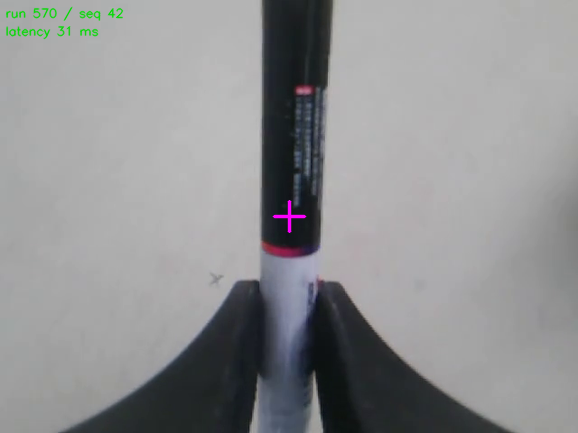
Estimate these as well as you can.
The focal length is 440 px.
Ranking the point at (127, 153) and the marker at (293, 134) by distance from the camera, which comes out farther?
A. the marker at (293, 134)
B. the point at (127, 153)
B.
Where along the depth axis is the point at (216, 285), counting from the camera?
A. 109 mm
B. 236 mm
B.
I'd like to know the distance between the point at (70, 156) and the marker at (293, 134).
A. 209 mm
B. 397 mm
A.
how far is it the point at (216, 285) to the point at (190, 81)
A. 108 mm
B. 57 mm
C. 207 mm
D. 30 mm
A.
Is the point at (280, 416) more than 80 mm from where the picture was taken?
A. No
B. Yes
B.
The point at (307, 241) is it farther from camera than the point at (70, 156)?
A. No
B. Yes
A.
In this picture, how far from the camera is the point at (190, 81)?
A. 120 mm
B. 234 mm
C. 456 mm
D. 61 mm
B.
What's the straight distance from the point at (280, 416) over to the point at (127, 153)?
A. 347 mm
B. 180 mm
B.
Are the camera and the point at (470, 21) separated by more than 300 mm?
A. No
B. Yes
A.
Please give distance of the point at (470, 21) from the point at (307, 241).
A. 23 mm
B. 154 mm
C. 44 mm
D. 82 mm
B.
